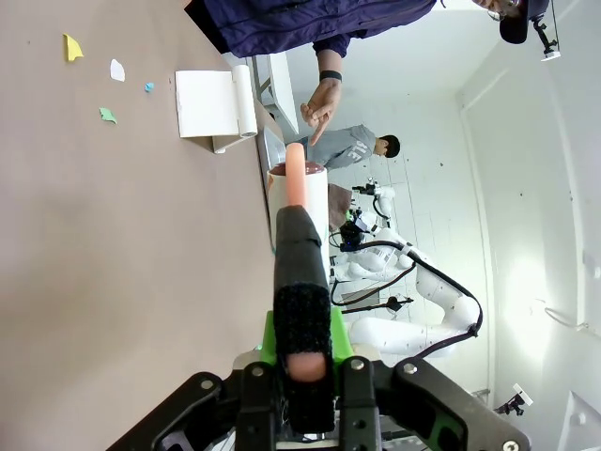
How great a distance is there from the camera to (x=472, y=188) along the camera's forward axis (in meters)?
4.037

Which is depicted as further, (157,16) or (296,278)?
(157,16)

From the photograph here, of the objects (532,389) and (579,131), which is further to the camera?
(532,389)

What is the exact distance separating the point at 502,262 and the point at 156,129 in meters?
4.011

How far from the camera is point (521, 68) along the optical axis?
7.979 ft

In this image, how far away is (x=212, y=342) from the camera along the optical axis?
441 mm

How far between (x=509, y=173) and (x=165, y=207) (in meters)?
3.653

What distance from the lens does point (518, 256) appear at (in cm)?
311.1

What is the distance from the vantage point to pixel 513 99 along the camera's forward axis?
272.0cm

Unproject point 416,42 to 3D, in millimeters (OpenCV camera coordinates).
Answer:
(1165, -2136, 3058)

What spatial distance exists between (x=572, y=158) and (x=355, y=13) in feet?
7.747

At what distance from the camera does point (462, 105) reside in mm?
3991

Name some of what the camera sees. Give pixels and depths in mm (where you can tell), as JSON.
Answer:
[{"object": "roller", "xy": [300, 201]}, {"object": "scraps", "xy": [71, 48], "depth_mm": 210}, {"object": "table", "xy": [114, 283], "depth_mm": 266}]

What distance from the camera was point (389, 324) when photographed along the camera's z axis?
40.86 inches

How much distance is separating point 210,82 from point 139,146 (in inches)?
7.07

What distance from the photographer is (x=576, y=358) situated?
2062mm

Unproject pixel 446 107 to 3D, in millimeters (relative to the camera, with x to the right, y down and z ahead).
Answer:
(1916, -1865, 4149)

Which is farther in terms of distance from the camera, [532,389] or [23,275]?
[532,389]
